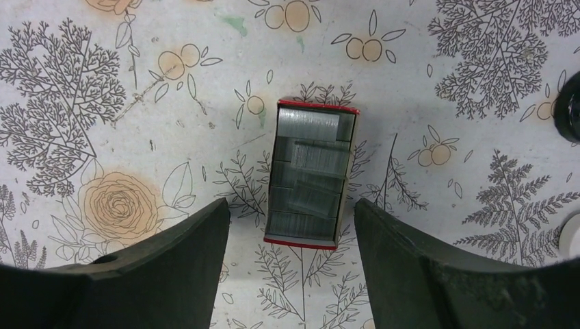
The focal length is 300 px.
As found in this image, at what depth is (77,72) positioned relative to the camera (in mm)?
135

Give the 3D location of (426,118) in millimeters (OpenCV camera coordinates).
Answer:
(64, -23, 142)

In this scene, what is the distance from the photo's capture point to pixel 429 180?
0.15 m

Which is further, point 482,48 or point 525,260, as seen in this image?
point 525,260

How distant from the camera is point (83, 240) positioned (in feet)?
0.51

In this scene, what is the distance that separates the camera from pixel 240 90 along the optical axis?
13.8 cm

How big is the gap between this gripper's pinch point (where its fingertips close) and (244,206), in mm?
24

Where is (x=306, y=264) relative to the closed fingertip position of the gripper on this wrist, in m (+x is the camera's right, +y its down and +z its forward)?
(0.008, 0.035, 0.012)

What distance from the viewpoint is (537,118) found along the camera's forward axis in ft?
0.47

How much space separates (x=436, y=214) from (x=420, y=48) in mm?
83

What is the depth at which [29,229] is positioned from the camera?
155 mm

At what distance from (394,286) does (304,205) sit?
0.194 ft

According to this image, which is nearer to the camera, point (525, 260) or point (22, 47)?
point (22, 47)

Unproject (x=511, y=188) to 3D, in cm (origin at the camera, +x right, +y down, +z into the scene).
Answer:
(11.3, 1.0, 15.1)

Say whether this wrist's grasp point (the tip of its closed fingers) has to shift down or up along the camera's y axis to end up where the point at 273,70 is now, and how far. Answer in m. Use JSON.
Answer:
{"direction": "up", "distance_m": 0.063}

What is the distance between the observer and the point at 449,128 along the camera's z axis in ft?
0.47

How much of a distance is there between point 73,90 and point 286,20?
104 millimetres

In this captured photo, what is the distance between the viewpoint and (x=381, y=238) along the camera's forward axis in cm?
10.3

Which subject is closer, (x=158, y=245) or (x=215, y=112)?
(x=158, y=245)

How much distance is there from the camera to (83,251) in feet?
0.52

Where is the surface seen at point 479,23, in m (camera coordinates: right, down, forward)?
(0.084, -0.064, 0.131)

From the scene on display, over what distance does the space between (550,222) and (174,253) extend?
0.19 meters

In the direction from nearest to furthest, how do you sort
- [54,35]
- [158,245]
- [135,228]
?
1. [158,245]
2. [54,35]
3. [135,228]

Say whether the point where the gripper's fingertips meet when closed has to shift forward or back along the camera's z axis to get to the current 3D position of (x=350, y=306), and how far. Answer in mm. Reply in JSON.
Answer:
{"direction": "forward", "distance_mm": 19}

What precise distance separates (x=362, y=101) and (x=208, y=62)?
7.3 centimetres

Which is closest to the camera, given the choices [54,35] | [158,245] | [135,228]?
[158,245]

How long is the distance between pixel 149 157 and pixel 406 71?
5.10 inches
